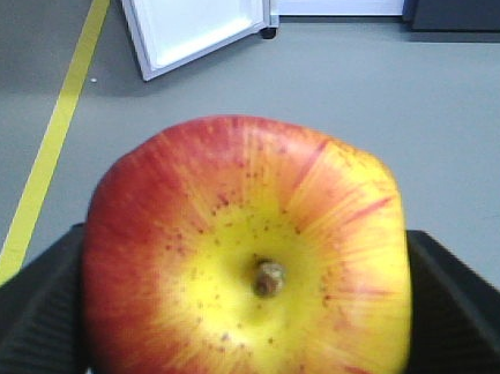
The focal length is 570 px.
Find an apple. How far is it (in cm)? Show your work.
Pixel: (247, 276)
Edge pixels: (82, 268), (408, 268)
Span in the image = 408 − 82 = 326 px
True span ≈ 5.7 cm
Depth = focal length × true span ÷ span in the image = 570 × 5.7 ÷ 326 = 10.0 cm
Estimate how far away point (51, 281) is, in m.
0.10
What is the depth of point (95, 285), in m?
0.10
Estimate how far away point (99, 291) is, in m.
0.10
